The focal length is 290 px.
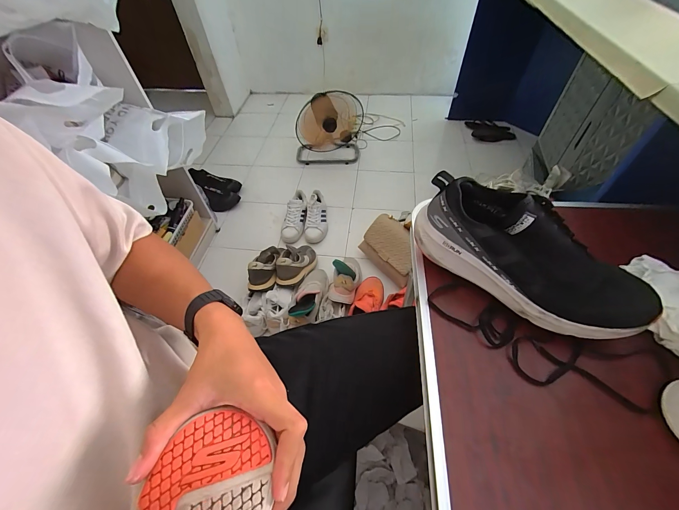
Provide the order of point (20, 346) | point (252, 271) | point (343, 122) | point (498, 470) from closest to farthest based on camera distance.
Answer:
point (20, 346) < point (498, 470) < point (252, 271) < point (343, 122)

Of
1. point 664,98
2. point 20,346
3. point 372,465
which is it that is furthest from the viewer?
point 372,465

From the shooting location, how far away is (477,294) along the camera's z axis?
0.38 metres

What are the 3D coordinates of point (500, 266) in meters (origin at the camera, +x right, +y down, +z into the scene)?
(0.193, 0.013, 0.347)

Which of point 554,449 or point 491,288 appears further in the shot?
point 491,288

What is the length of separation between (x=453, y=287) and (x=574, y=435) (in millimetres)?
191

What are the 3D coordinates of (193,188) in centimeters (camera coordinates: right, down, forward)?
(-55.1, -25.4, 109.4)

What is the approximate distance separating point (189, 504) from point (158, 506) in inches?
0.80

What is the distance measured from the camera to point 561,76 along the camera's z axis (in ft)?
4.29

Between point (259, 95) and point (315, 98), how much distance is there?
3.001 ft

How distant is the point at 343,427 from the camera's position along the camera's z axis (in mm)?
423

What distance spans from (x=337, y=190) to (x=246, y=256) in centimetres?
58.5

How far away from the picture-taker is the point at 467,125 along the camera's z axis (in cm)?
173.1

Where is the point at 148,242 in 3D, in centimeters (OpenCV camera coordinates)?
(-23.7, -1.5, 35.9)

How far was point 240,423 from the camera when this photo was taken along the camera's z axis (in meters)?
0.23

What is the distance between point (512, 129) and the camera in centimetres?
159.7

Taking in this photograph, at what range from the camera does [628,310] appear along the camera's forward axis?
0.31 metres

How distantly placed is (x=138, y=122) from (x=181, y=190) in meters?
0.34

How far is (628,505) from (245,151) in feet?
6.01

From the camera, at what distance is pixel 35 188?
22.6 centimetres

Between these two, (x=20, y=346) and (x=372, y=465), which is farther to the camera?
(x=372, y=465)

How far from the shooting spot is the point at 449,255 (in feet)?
1.26

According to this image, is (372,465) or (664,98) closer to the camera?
(664,98)
